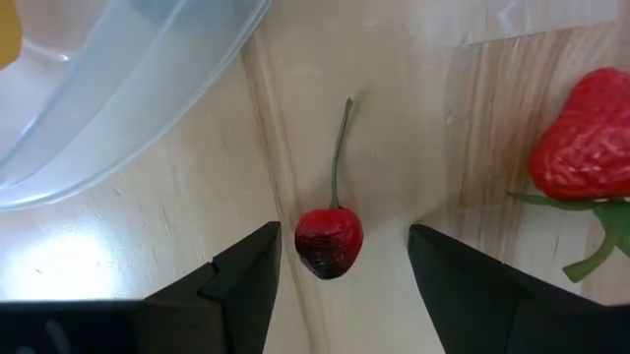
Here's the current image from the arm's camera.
Does the red toy strawberry at pixel (581, 155) sit sideways between the stem at pixel (336, 206) and the image's right edge? -> yes
When the gripper slides sideways to push the red toy strawberry at pixel (581, 155), which side of the gripper trails, right or left, from the camera's view? -> left
If a depth image from this camera shows near things brighter, would the stem at pixel (336, 206) appear darker than the red toy strawberry at pixel (581, 155)? -> yes
With only the camera's flash as light, would the stem at pixel (336, 206) receive more flash light than the red toy strawberry at pixel (581, 155)? -> no
